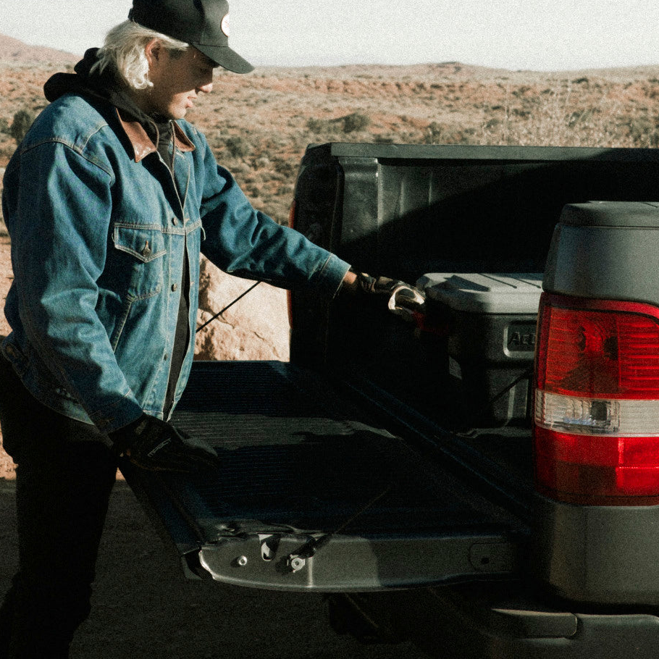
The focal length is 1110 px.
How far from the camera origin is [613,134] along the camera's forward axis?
3344cm

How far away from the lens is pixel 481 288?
11.1ft

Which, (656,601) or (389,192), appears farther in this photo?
(389,192)

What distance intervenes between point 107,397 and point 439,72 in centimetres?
7880

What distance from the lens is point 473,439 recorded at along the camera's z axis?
3322 millimetres

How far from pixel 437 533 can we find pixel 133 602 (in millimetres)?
2329

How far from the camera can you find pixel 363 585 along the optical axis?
2.25 m

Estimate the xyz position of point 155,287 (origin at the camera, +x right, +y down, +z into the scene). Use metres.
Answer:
(-0.43, -0.10, 2.74)

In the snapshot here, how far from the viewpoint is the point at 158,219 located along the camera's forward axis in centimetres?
274

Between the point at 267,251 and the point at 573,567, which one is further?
the point at 267,251

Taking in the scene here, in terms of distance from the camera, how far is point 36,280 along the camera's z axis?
252 centimetres

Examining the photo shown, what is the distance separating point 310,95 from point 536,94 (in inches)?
423

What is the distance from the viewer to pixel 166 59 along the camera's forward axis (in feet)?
9.01

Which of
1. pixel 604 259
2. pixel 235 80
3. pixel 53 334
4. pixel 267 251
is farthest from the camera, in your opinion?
pixel 235 80

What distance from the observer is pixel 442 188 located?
3808mm

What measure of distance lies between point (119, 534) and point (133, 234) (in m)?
2.76

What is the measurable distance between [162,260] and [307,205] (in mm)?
1208

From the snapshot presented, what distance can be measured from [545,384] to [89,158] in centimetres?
116

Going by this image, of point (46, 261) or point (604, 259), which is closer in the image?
point (604, 259)

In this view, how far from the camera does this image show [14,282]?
267 centimetres

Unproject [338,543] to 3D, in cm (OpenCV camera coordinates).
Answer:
(2, 43, 225)

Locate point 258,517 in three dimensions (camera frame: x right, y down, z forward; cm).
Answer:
(-15, 41, 243)

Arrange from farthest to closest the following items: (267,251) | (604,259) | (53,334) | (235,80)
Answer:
(235,80)
(267,251)
(53,334)
(604,259)
